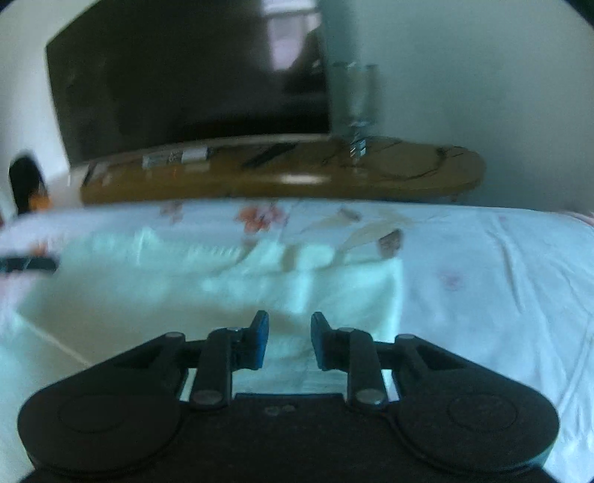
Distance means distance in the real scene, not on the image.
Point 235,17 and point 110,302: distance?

73.8 centimetres

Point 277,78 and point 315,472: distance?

77.3 centimetres

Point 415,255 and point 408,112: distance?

80.4 centimetres

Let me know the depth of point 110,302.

22.0 centimetres

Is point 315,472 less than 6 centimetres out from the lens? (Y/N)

Y

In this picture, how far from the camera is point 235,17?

52.6 centimetres

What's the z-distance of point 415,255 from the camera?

24.6 centimetres

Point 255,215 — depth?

33.5 centimetres

